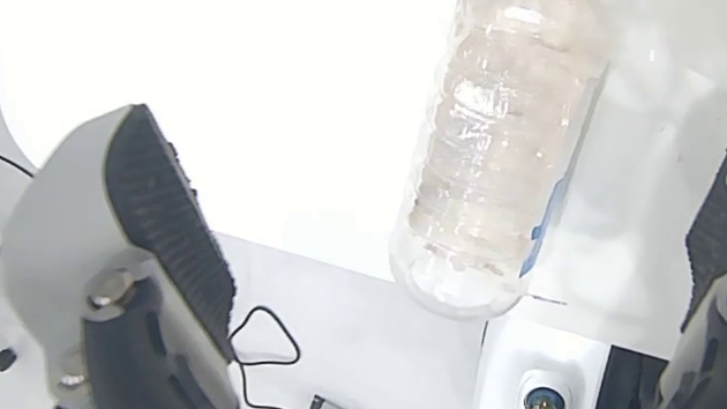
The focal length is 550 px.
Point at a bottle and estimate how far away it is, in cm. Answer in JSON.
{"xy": [530, 36], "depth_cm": 19.6}
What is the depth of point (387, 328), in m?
1.177
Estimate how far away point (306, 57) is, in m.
0.282
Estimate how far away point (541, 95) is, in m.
0.204
